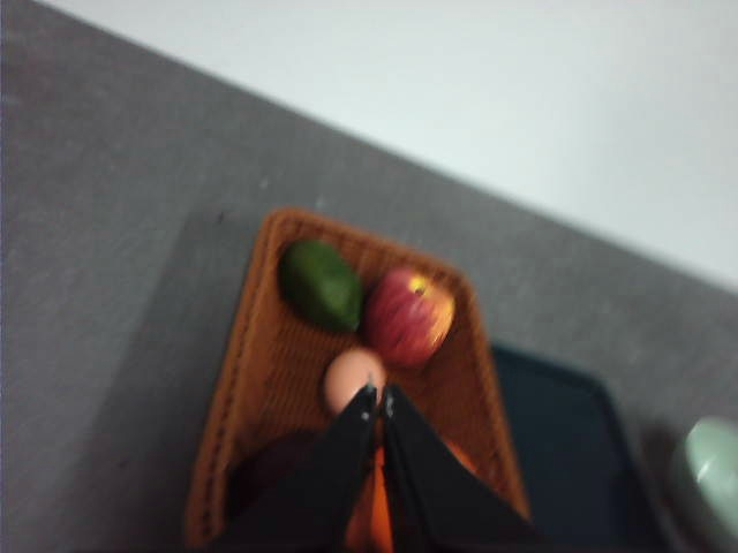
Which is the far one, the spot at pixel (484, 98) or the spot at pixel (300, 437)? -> the spot at pixel (484, 98)
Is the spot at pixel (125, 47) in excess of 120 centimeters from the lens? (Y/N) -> N
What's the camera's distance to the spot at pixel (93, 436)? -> 31.1 centimeters
